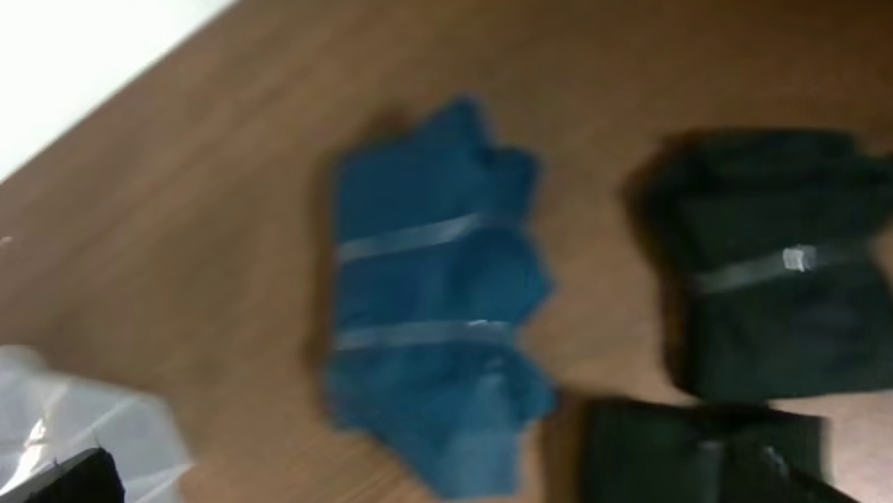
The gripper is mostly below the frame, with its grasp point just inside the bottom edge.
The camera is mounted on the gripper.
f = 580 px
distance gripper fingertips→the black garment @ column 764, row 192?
35.4cm
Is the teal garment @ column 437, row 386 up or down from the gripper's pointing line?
down
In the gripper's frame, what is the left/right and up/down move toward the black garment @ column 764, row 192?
22.6cm right / 3.2cm down
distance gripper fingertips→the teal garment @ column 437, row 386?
24.8cm
